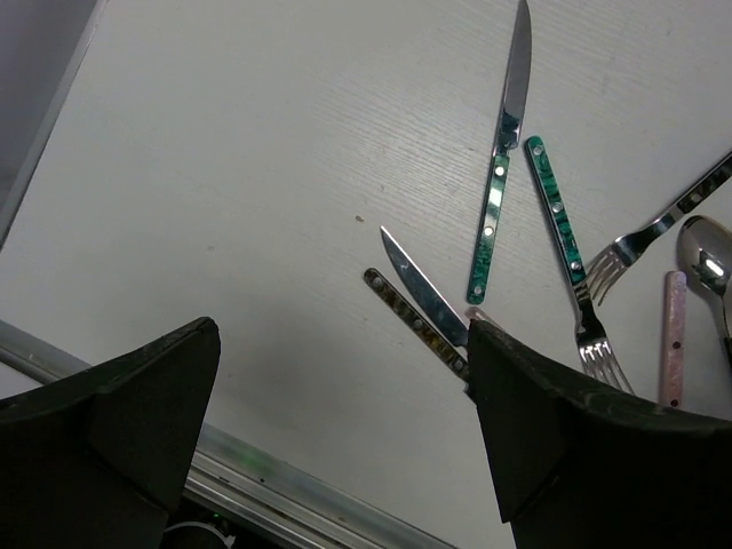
What depth does the camera see point <148, 399> at?
A) 151 mm B) 46 mm C) 101 mm D) 68 mm

C)

What depth does the camera see point <126, 246> at?
A) 252 mm B) 361 mm C) 519 mm

B)

What depth does the camera see point <356, 206> at?
A) 352 mm B) 166 mm

A)

What depth does the camera see point <575, 44> at?
A) 336 mm B) 165 mm

A)

